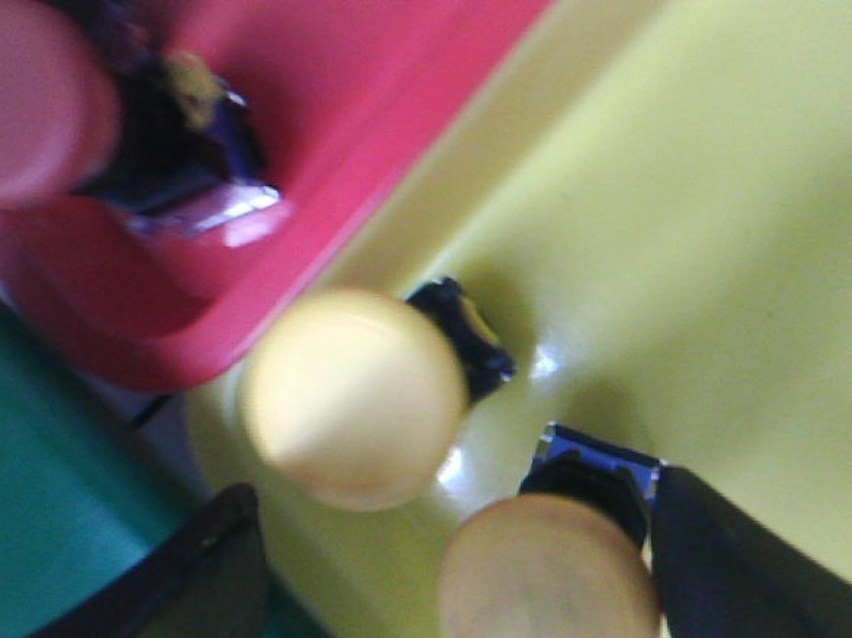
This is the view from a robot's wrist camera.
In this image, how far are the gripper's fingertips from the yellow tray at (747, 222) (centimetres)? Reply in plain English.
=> Straight-line range from the fingertips to the yellow tray at (747, 222): 11.1 centimetres.
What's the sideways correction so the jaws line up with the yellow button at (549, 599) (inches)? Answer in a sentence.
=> The left/right displacement of the yellow button at (549, 599) relative to the tool tip is 0.5 inches to the right.
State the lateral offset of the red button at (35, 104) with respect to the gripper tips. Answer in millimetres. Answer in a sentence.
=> To be in line with the red button at (35, 104), the fingertips should slide 76 millimetres to the left.
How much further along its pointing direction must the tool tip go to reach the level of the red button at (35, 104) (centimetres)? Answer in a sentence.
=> Counting only the direction the gripper points, the red button at (35, 104) is ahead of the jaw tips by 4.0 centimetres.
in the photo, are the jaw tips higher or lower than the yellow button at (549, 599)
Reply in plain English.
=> In the photo, the jaw tips appear higher than the yellow button at (549, 599).
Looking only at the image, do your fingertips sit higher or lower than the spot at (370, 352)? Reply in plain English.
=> In the image, the fingertips appear lower than the spot at (370, 352).
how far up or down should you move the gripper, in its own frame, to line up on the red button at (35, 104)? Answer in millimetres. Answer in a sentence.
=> In the tool frame, the vertical correction needed to align with the red button at (35, 104) is 64 millimetres up.
